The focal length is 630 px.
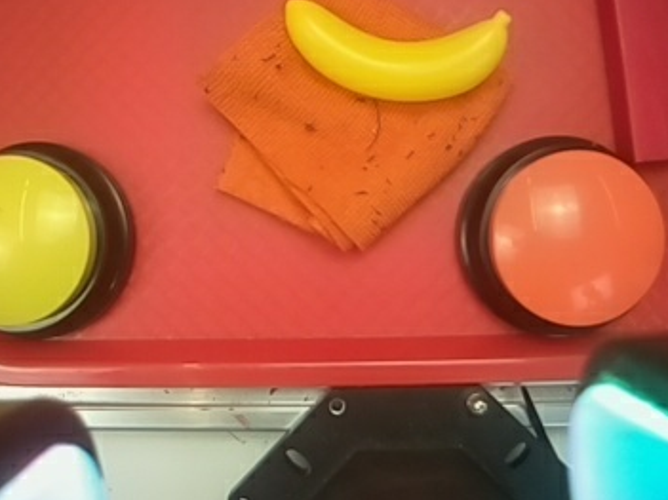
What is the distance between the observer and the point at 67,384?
0.280 m

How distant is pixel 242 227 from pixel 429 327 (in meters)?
0.098

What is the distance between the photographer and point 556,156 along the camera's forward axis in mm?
258

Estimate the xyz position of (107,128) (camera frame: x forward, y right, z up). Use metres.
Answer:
(0.289, -0.105, 0.056)

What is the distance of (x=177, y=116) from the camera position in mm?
289

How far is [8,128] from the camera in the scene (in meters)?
0.289

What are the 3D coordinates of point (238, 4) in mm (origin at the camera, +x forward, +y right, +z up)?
(289, -45, 115)

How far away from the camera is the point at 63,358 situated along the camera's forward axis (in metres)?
0.282

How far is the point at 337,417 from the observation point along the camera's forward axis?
0.282m

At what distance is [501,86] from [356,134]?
7.1 cm

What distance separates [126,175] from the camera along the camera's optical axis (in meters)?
0.289

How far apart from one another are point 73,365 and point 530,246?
0.666ft

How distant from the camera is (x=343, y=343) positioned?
28.7 centimetres

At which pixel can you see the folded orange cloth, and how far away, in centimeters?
(339, 137), 28.1 centimeters

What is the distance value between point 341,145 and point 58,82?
0.137 metres
